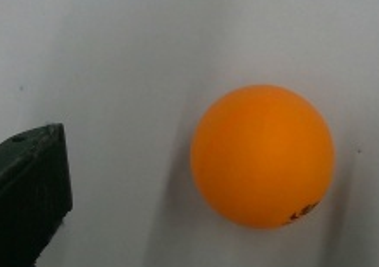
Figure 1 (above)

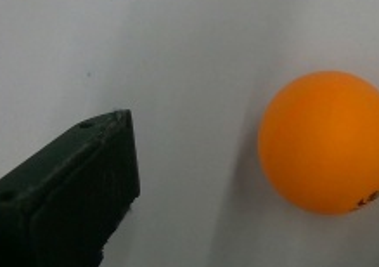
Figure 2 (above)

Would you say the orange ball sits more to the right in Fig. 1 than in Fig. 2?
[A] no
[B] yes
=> [A]
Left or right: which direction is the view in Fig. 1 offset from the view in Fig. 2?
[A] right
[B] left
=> [A]
